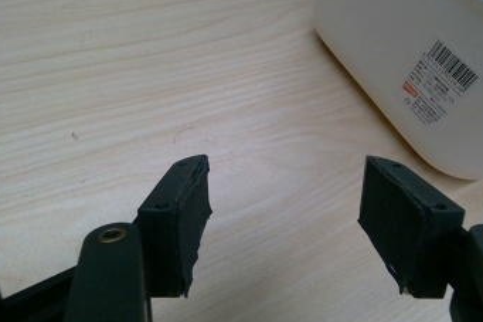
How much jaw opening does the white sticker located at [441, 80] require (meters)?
0.034 meters

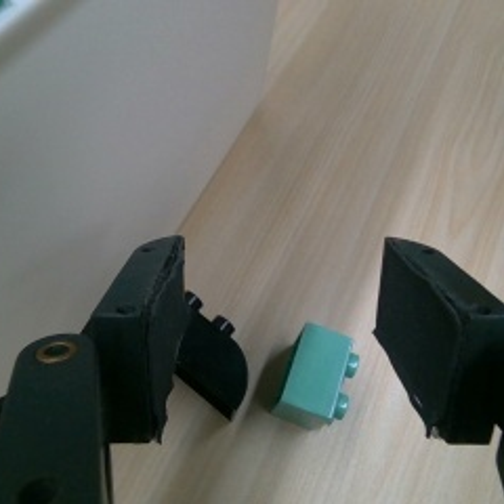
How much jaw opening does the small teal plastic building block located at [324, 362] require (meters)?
0.019 meters

